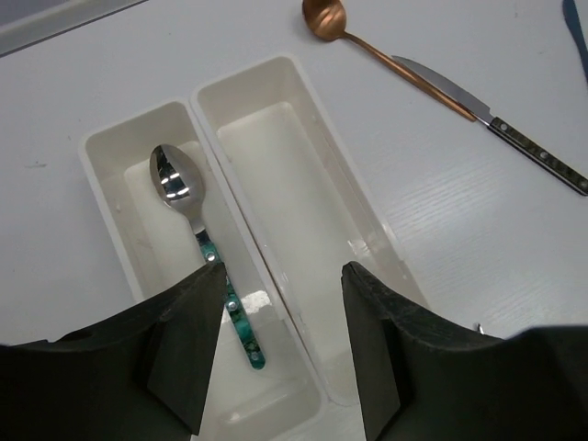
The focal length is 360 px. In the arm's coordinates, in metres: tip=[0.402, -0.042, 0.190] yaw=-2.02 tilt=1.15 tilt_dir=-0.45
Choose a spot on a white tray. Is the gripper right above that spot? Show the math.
White tray: pixel (287, 164)
Spot straight below the gripper: (291, 288)
Gap right in the image ≈ -0.005 m
Gap up in the image ≈ 0.120 m
Image right, in the arm's axes = (cos(yaw), sin(yaw)) = (cos(-2.02), sin(-2.02)) = (-0.434, -0.901)
Image up, in the arm's axes = (-sin(yaw), cos(yaw)) = (0.901, -0.434)
Move = gap right · image right + gap up · image up = -0.005 · (-0.434, -0.901) + 0.120 · (0.901, -0.434) = (0.110, -0.048) m
Target = tip + move = (0.402, -0.042) + (0.110, -0.048) = (0.512, -0.090) m
Distance to move = √(0.110² + (-0.048)²) = 0.120 m
Lined up (within 0.02 m)? 0.120 ≥ 0.02, so no
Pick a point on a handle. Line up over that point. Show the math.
Handle: pixel (499, 128)
Spot straight below the gripper: (291, 288)
Gap right in the image ≈ 0.203 m
Gap up in the image ≈ 0.157 m
Image right, in the arm's axes = (cos(yaw), sin(yaw)) = (cos(-2.02), sin(-2.02)) = (-0.434, -0.901)
Image up, in the arm's axes = (-sin(yaw), cos(yaw)) = (0.901, -0.434)
Move = gap right · image right + gap up · image up = 0.203 · (-0.434, -0.901) + 0.157 · (0.901, -0.434) = (0.053, -0.251) m
Target = tip + move = (0.402, -0.042) + (0.053, -0.251) = (0.455, -0.293) m
Distance to move = √(0.053² + (-0.251)²) = 0.257 m
Lined up already (within 0.02 m)? 0.257 ≥ 0.02, so no
